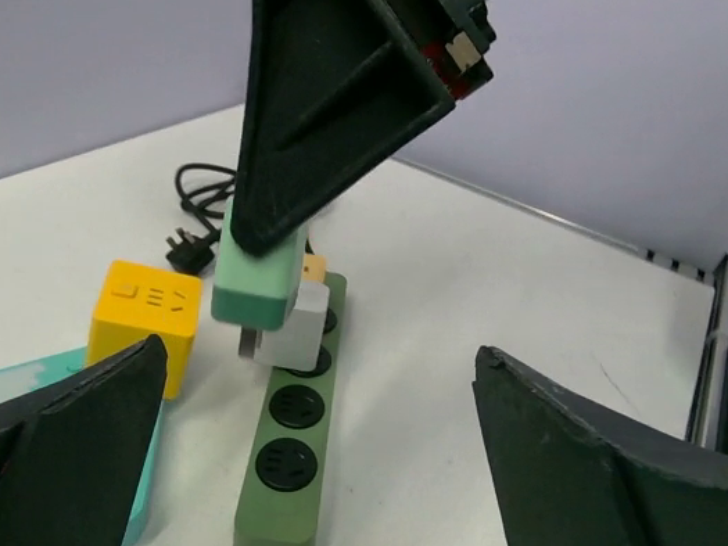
Can you tell how far point 484,336 is from the camera?
1. 28.3 cm
2. 16.4 cm
3. 9.5 cm
4. 48.9 cm
Answer: 4
which one is more distant point 563,512 or point 318,82
1. point 563,512
2. point 318,82
Answer: 2
Which would the camera see as farther away: point 154,31 or point 36,295?
1. point 154,31
2. point 36,295
Answer: 1
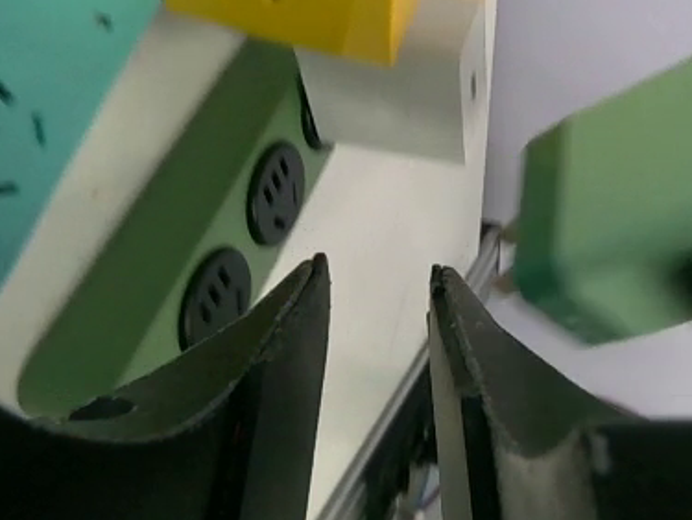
Can you tell how far point 360,281 is from the camera?
1. 23.0 cm
2. 12.4 cm
3. 42.7 cm
Answer: 3
which one is more distant point 547,408 or point 674,26
1. point 674,26
2. point 547,408
Answer: 1
Which would the camera see as farther away: point 691,353 or point 392,189?
1. point 392,189
2. point 691,353
Answer: 2
